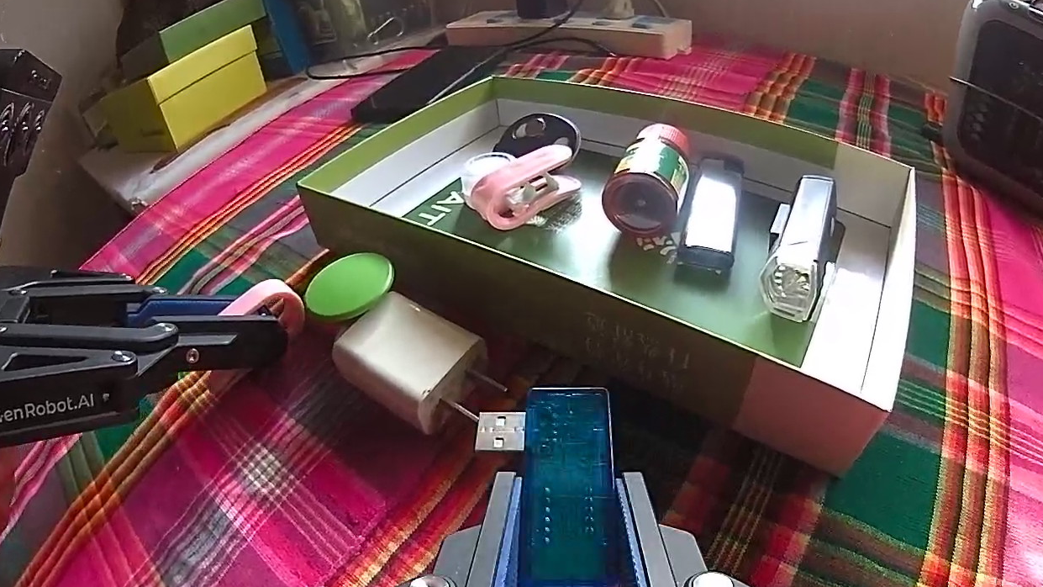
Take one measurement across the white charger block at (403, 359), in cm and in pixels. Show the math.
Actual size: about 3.3 cm
Edges: (378, 401), (433, 312)
Size in the image = sqrt((433 - 378)^2 + (401 - 312)^2) = 105 px
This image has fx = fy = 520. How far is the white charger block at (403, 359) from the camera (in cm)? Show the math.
Depth = focal length * actual size / size in the image = 520 * 3.3 / 105 = 16.3 cm
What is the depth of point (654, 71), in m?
0.362
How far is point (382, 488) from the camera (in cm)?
14.6
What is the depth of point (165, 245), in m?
0.271
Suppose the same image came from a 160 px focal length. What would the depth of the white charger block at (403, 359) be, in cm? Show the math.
Depth = focal length * actual size / size in the image = 160 * 3.3 / 105 = 5.0 cm
